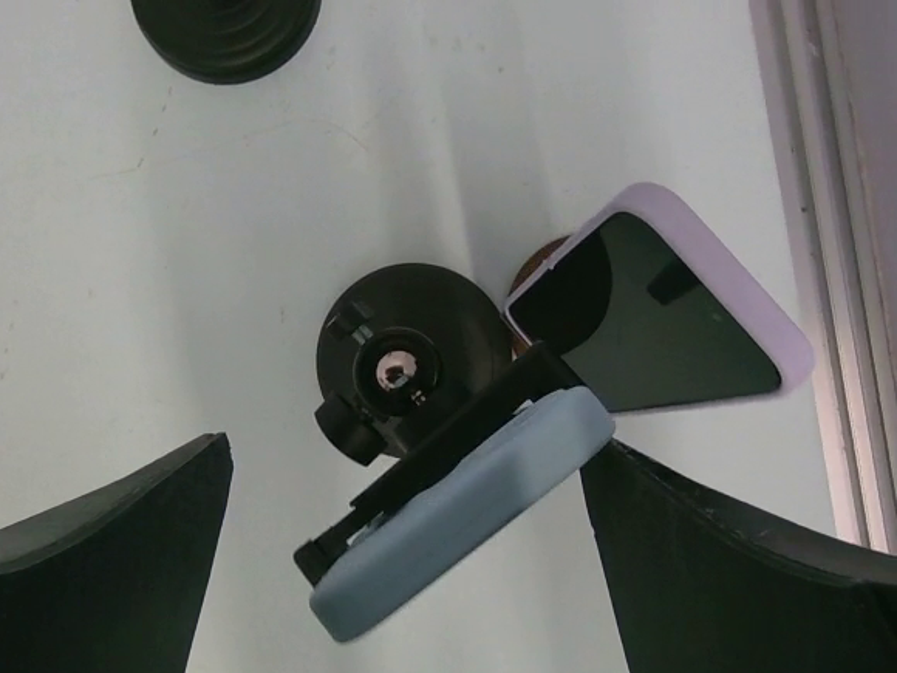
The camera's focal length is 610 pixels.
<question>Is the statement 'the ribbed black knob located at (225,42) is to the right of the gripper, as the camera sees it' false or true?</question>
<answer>false</answer>
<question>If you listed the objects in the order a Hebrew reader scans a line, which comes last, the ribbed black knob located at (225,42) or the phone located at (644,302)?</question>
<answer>the ribbed black knob</answer>
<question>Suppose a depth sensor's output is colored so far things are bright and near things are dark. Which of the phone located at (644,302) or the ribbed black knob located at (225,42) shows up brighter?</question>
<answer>the ribbed black knob</answer>
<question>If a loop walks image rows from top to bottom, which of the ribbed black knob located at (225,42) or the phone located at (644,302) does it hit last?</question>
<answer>the phone</answer>
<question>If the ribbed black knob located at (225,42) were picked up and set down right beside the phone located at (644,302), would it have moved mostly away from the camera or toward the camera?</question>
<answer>toward the camera</answer>
